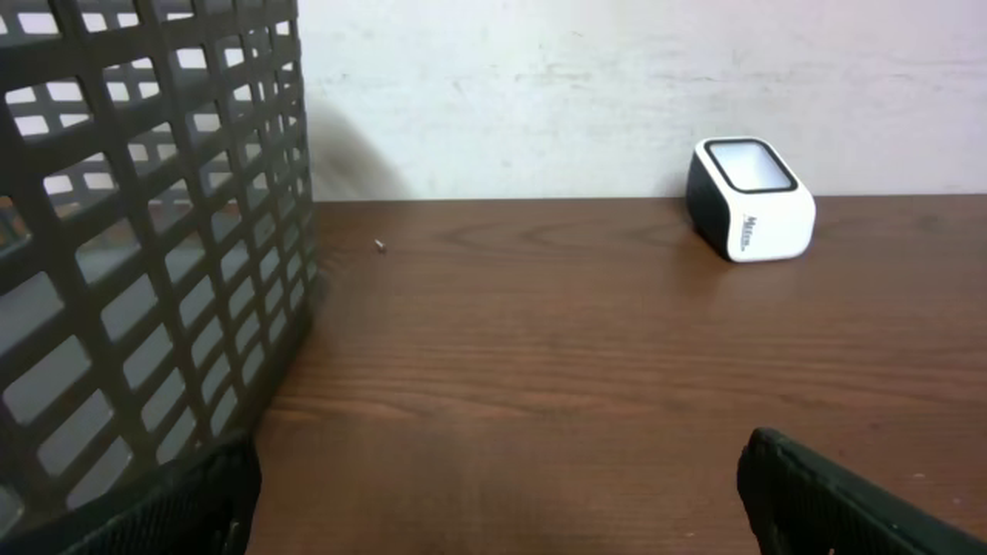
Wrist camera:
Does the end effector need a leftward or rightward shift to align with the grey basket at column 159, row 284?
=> left
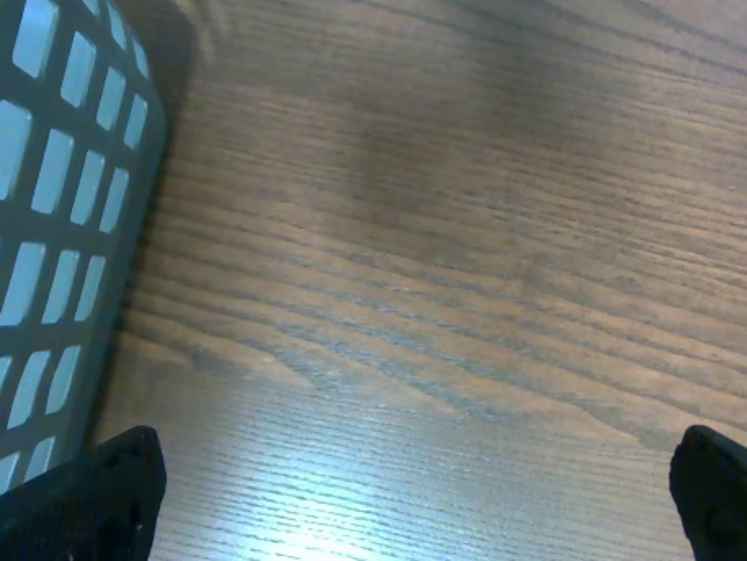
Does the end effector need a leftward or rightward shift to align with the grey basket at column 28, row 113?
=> left
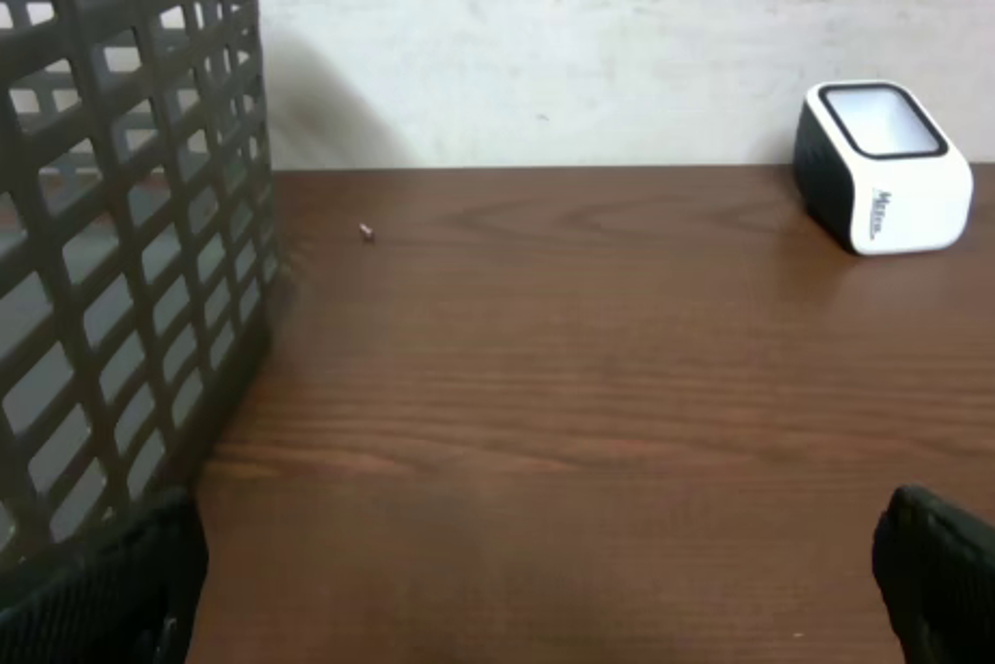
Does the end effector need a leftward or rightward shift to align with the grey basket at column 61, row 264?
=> left
